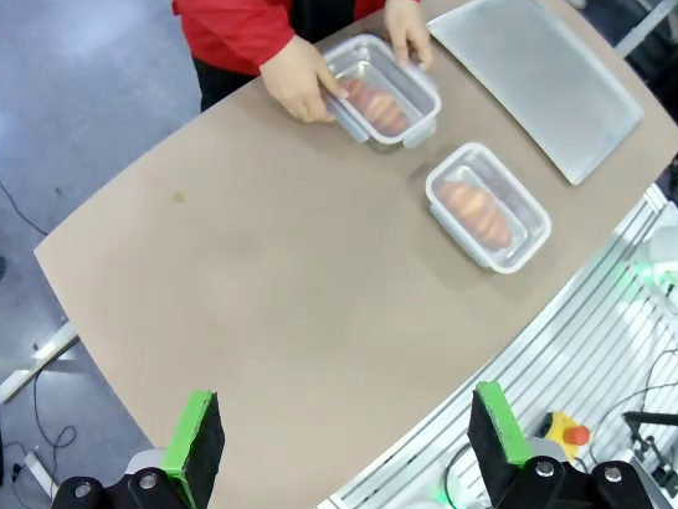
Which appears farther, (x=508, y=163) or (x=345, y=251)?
(x=508, y=163)

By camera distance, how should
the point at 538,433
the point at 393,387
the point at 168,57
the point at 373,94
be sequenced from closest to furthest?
the point at 393,387 < the point at 373,94 < the point at 538,433 < the point at 168,57

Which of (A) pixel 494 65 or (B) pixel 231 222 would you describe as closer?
(B) pixel 231 222

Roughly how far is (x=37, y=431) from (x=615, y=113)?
2017 mm

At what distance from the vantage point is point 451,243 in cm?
68.3

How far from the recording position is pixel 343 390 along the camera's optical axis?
62.3 cm

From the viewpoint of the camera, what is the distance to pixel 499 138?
73.6cm

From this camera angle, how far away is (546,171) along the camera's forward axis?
730 millimetres

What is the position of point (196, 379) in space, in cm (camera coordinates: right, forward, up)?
(-20.6, 61.1, -17.9)

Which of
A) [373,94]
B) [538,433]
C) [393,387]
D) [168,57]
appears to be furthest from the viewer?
[168,57]

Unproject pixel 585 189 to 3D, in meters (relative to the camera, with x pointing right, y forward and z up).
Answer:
(0.447, 0.730, 0.123)

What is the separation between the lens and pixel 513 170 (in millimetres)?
724

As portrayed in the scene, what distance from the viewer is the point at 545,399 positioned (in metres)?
0.781

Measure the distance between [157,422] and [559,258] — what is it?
0.689 metres

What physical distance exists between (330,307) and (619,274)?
655 mm

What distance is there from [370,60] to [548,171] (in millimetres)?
367

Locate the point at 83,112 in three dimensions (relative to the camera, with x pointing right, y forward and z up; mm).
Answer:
(-1053, 1594, 596)

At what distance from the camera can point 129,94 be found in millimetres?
1627

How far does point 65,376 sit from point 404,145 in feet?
4.668

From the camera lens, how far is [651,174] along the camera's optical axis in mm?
755

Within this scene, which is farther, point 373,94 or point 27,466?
point 27,466

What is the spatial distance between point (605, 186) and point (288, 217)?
0.581 metres

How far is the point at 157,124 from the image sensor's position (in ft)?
5.275
